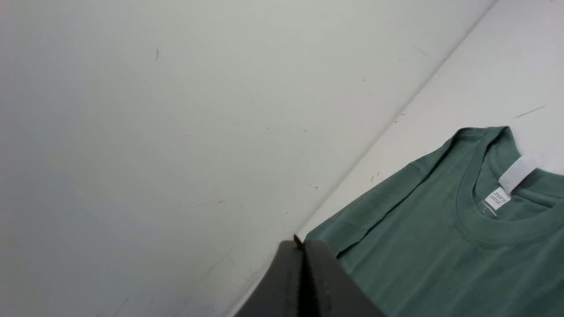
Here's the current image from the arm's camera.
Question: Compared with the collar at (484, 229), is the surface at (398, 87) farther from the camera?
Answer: Yes

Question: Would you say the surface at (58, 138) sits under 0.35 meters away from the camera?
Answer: No

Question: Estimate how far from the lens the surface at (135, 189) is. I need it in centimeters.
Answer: 84.6 centimeters

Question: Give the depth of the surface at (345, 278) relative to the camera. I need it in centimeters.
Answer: 9.2 centimeters

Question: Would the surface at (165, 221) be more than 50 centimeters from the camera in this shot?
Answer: Yes

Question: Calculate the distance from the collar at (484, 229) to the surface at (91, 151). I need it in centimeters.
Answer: 72.8 centimeters

